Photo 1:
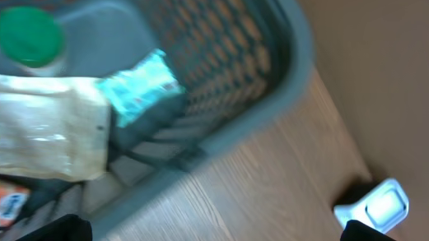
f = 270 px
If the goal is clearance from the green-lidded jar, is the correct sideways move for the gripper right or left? right
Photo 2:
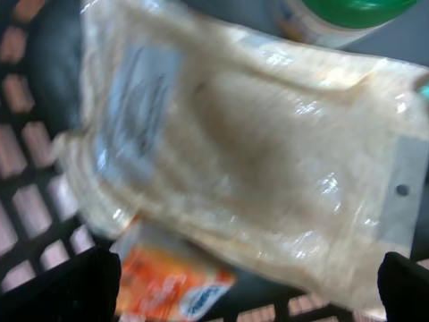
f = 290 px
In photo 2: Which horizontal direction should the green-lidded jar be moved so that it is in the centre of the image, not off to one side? left
